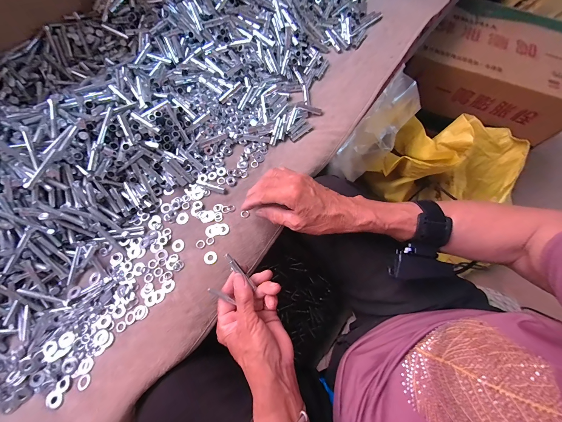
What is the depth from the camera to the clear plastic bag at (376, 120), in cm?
48.6
